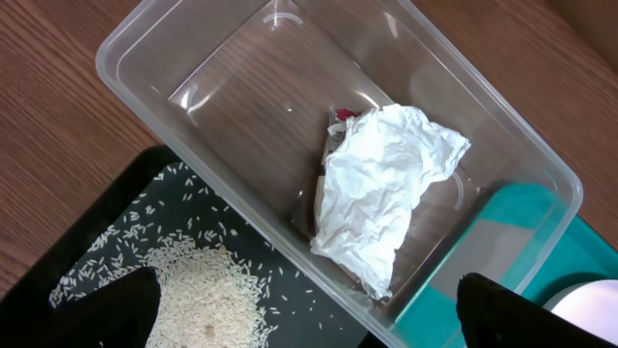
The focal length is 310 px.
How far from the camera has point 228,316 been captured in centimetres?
28.1

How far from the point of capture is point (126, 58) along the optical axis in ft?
0.68

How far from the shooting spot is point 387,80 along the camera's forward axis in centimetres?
30.8

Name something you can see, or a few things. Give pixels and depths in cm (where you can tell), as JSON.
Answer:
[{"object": "clear tub", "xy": [241, 106]}, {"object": "black tray", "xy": [120, 222], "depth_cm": 27.6}, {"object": "crumpled tissue", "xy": [380, 188], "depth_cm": 25.9}]

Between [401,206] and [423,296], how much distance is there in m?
0.12

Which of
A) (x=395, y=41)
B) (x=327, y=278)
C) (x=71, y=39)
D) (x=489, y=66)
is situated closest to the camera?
(x=327, y=278)

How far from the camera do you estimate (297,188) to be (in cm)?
30.4

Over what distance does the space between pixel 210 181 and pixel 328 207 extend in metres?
0.09

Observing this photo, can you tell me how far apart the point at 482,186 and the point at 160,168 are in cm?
31.7

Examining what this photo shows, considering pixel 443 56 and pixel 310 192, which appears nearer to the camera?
pixel 443 56

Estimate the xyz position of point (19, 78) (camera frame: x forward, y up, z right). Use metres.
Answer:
(0.274, 0.085, -0.256)

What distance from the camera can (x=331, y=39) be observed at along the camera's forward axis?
1.025 feet

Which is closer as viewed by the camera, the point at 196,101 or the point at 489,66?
the point at 196,101

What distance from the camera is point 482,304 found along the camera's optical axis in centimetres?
8.3

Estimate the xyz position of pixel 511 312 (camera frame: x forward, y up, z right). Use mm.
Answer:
(71, -32, 46)

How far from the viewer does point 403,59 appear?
0.877 feet

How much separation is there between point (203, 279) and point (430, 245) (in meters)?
0.22

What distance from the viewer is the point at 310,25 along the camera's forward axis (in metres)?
0.31
